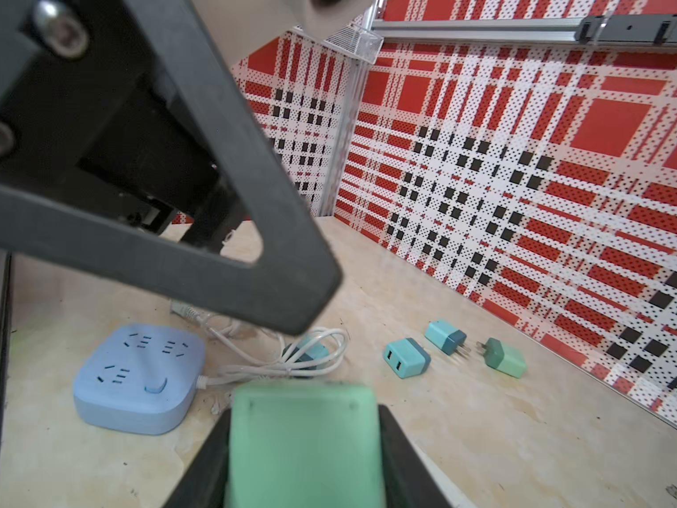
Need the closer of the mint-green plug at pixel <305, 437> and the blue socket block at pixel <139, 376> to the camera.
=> mint-green plug
